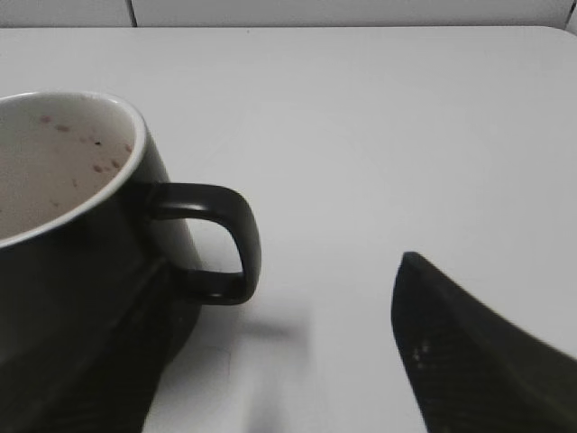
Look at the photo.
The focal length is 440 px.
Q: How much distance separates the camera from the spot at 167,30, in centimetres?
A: The depth is 39.9 cm.
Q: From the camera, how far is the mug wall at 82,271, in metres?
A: Around 0.122 m.
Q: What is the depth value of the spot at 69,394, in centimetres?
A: Roughly 6.5 cm.
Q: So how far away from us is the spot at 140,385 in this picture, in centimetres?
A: 9.7 cm, roughly.
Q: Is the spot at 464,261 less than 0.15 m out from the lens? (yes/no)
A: no
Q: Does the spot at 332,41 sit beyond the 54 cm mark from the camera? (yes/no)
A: no
